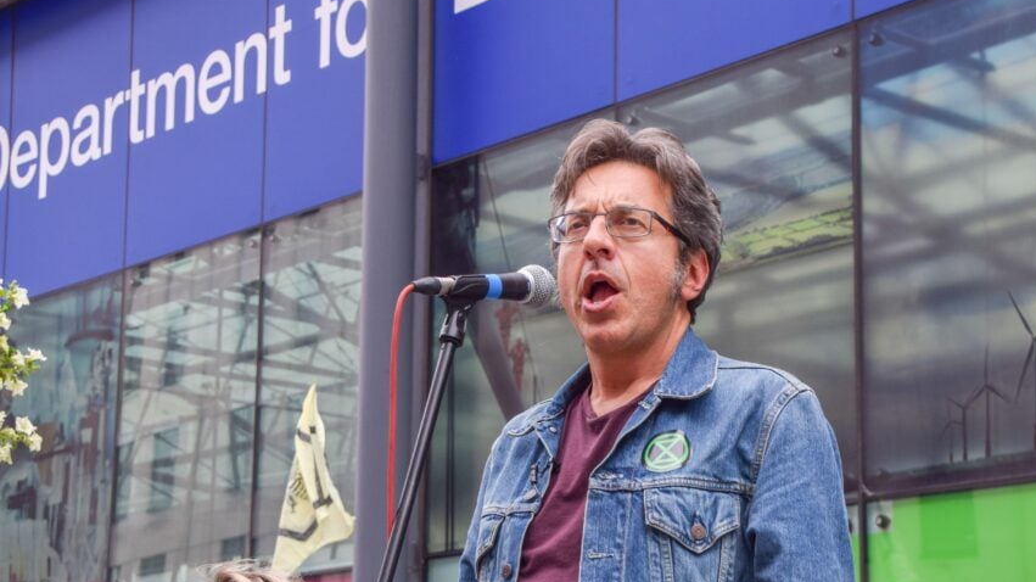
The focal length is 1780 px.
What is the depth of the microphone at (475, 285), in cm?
354.5
